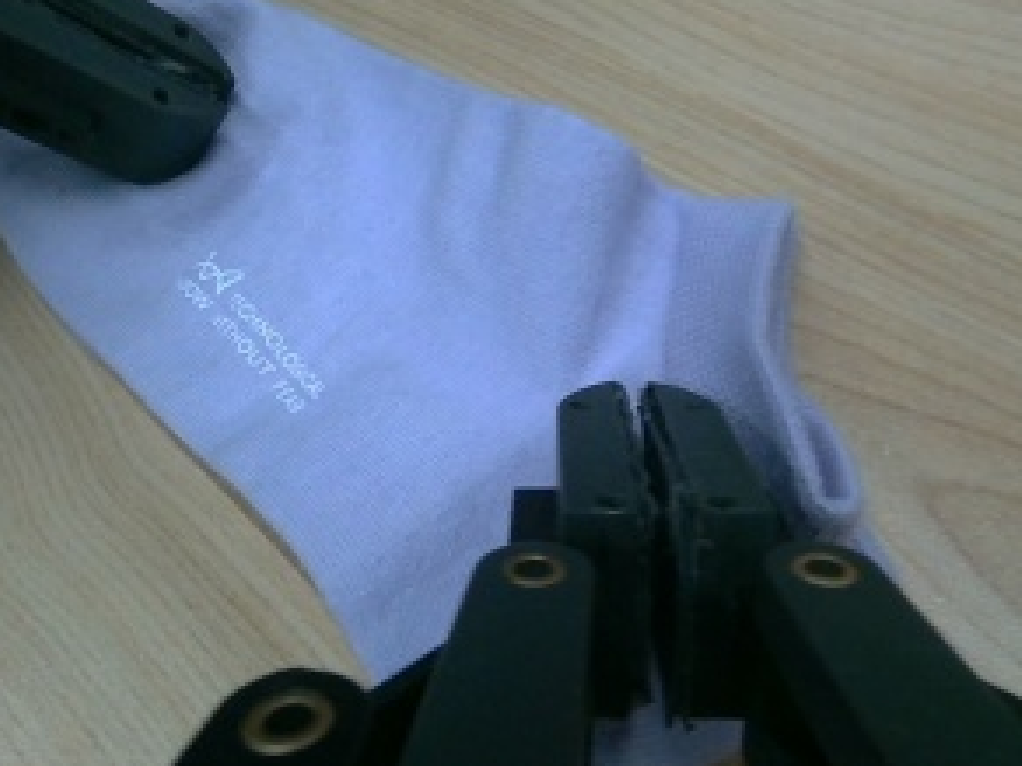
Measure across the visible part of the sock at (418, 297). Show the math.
True size: about 11.9 cm
Endpoints: (120, 376), (784, 202)
Size in pixels = sqrt((784 - 120)^2 + (376 - 202)^2) = 686 px
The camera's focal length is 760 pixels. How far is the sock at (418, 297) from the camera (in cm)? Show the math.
Depth = focal length * true size / size in pixels = 760 * 11.9 / 686 = 13.2 cm
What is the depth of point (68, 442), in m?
0.134
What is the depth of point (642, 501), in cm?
8.0
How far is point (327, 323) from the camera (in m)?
0.122
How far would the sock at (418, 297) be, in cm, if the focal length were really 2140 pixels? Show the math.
Depth = focal length * true size / size in pixels = 2140 * 11.9 / 686 = 37.1 cm
